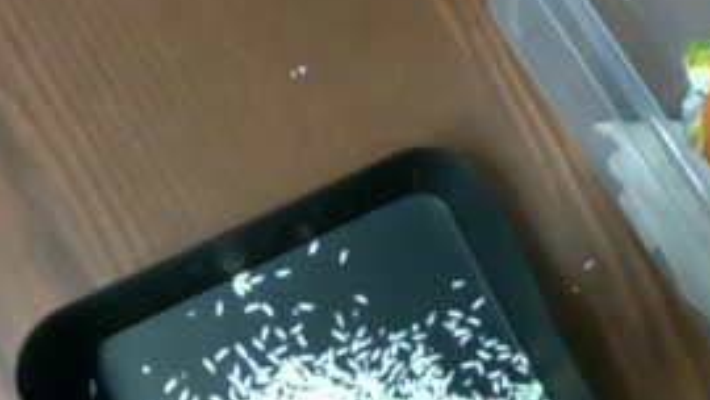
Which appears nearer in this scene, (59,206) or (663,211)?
(663,211)

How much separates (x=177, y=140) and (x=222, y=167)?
0.022 metres

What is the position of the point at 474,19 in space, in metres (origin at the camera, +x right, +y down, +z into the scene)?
(0.058, -0.086, 0.412)

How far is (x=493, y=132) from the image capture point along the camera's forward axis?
399mm

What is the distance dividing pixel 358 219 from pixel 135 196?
94 millimetres

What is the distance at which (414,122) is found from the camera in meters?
0.399

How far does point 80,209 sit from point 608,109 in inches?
8.81

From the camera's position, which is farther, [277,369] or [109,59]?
[109,59]

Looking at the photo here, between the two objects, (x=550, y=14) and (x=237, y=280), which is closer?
(x=550, y=14)

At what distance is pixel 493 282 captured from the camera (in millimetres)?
375

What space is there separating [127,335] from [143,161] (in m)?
0.075

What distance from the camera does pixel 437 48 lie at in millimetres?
408

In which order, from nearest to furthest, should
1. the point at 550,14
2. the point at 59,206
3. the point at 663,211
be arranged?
the point at 550,14
the point at 663,211
the point at 59,206

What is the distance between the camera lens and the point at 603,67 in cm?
30.9

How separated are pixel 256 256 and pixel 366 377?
0.069 meters

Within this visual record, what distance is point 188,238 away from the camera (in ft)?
1.269

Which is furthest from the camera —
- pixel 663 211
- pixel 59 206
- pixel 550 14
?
pixel 59 206

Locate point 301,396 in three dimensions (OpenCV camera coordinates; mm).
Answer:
(-21, 83, 367)

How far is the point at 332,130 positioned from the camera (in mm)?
398

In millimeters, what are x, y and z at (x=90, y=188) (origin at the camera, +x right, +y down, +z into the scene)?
(-107, -4, 392)

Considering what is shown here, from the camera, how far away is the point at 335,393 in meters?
0.367

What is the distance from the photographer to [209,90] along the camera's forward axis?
1.319ft

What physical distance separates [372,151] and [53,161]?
0.132 meters
